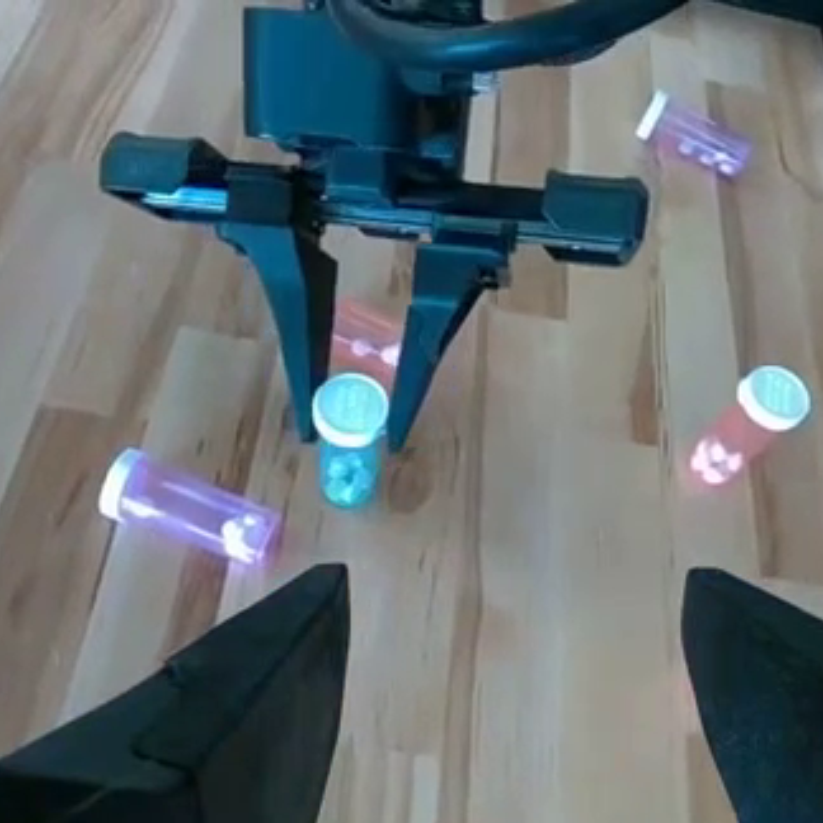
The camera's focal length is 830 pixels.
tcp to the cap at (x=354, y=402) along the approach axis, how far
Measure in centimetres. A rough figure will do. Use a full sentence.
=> Along where the gripper points, the separation between its tips and the cap at (x=354, y=402) is 18 cm.
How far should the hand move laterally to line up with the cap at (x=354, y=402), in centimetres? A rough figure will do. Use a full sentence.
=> The TCP must translate sideways to align with the cap at (x=354, y=402), by 5 cm left.
